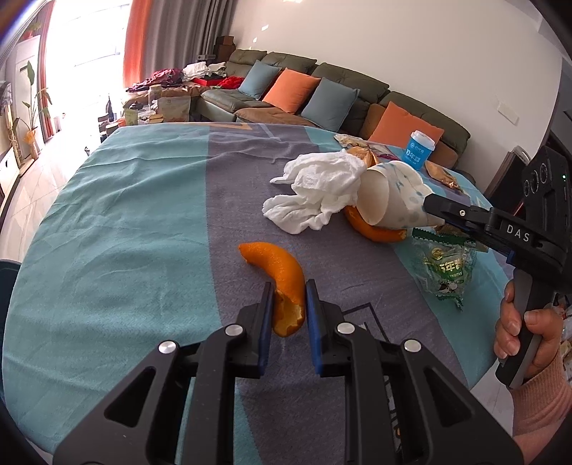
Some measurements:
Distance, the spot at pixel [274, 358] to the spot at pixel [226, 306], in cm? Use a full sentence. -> As the crow flies, the spot at pixel [274, 358] to the spot at pixel [226, 306] is 4.3 centimetres.
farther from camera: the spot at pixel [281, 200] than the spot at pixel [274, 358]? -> yes
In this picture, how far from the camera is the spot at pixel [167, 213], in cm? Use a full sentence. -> In this image, the depth of the spot at pixel [167, 213] is roughly 16.4 centimetres.
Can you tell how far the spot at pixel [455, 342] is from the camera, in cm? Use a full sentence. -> The distance from the camera to the spot at pixel [455, 342] is 13.5 centimetres.
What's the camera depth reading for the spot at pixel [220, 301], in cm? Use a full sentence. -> From the look of it, the spot at pixel [220, 301] is 12.6 centimetres from the camera.
